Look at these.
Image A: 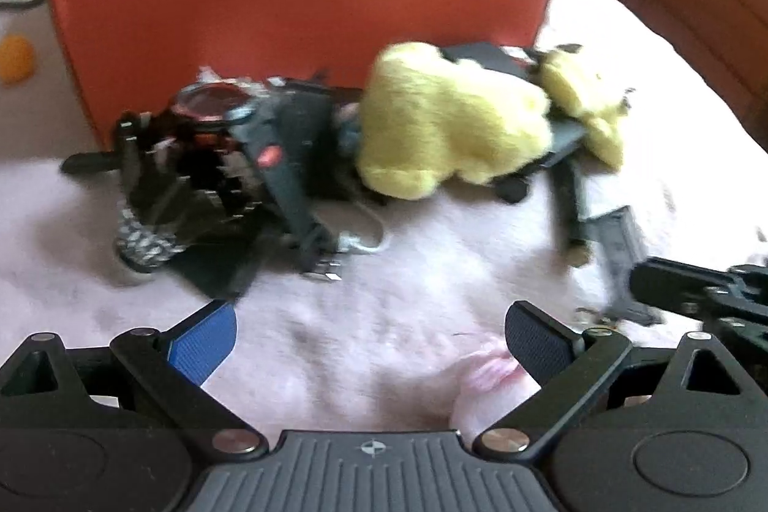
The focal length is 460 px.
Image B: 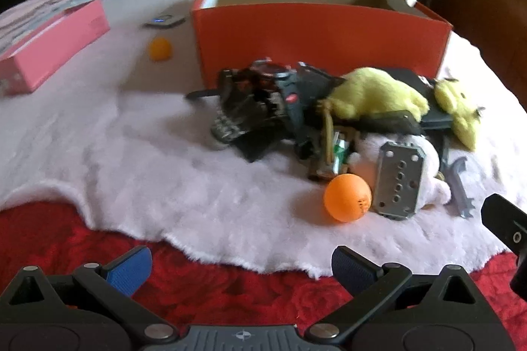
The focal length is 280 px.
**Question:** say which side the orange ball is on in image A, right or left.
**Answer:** left

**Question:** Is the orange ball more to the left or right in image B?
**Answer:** right

